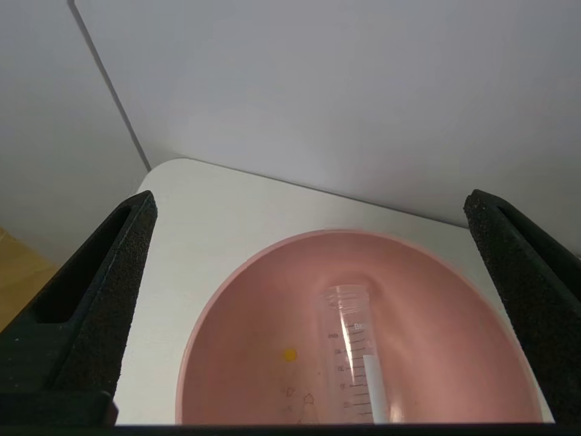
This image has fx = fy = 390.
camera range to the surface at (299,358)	9.1 in.
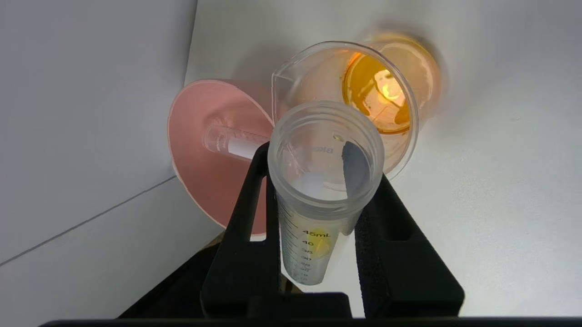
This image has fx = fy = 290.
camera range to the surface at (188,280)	31.9 in.
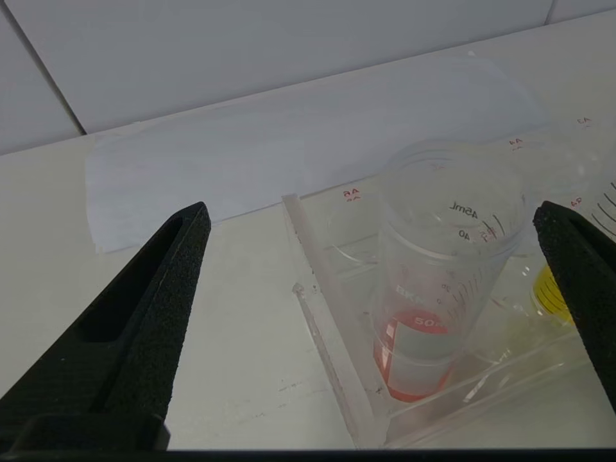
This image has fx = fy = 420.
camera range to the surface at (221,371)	7.6 in.
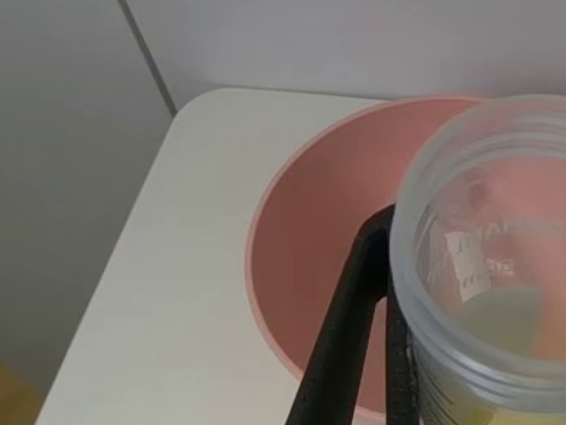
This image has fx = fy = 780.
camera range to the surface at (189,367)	14.6 in.
